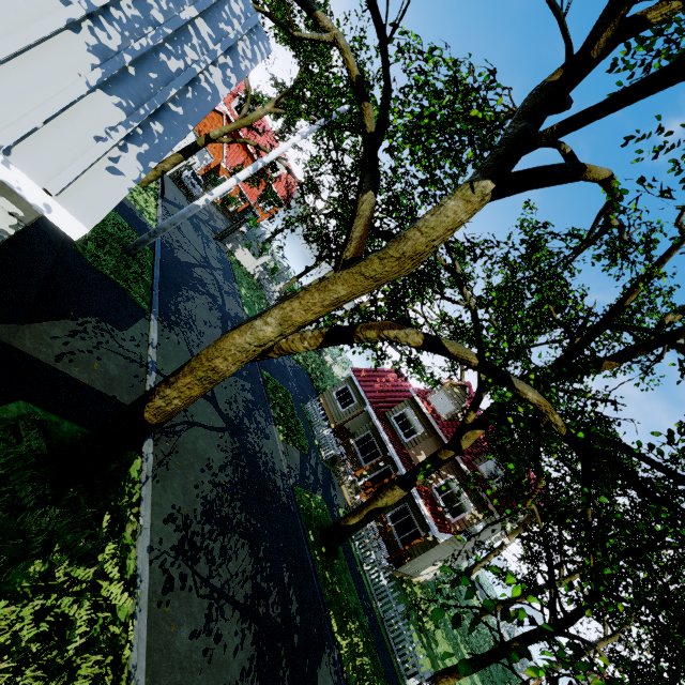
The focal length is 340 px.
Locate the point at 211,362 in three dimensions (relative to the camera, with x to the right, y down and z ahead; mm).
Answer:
(-1848, 279, 4828)

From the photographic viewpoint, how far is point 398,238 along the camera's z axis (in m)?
4.68

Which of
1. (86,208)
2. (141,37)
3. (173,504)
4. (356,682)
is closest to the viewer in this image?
(86,208)

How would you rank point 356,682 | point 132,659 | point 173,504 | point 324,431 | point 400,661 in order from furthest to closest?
point 324,431, point 400,661, point 356,682, point 173,504, point 132,659

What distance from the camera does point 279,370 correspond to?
21.2 m

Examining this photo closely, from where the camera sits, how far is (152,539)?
647 centimetres

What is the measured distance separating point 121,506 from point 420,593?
2088 centimetres

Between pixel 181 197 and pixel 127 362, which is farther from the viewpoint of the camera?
pixel 181 197

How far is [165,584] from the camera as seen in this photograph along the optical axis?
6168mm

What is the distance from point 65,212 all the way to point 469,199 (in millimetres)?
4717

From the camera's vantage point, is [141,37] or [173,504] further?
[173,504]

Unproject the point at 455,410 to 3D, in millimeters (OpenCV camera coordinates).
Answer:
(6923, 4167, 21000)

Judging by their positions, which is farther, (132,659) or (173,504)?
(173,504)

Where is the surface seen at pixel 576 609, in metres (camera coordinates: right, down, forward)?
(8.70, 9.93, 12.74)

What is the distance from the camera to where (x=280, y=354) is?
5.10 meters

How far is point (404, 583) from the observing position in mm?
18484

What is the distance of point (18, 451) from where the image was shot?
5.11 metres

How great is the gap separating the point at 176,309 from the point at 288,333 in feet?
32.6

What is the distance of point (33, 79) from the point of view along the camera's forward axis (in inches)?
130

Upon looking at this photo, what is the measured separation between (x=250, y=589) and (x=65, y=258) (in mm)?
9288

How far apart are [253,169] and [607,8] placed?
957 centimetres

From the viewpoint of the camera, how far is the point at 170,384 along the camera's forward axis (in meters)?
4.96

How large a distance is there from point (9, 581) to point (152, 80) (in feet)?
21.1
